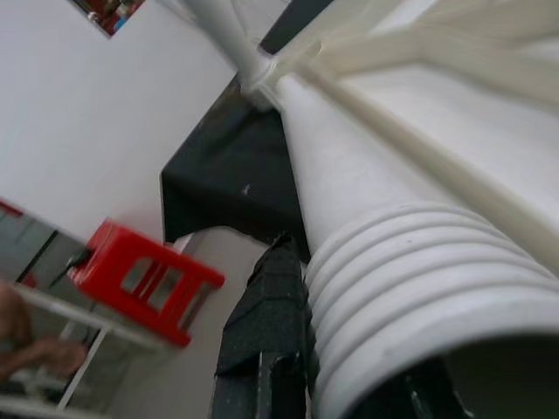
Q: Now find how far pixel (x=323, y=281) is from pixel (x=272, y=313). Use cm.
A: 1.4
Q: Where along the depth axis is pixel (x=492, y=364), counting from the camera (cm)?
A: 8.3
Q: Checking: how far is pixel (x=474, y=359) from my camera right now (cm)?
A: 7.5
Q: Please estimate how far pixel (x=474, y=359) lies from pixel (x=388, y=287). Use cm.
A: 2.7
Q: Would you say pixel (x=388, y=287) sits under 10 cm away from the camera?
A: Yes
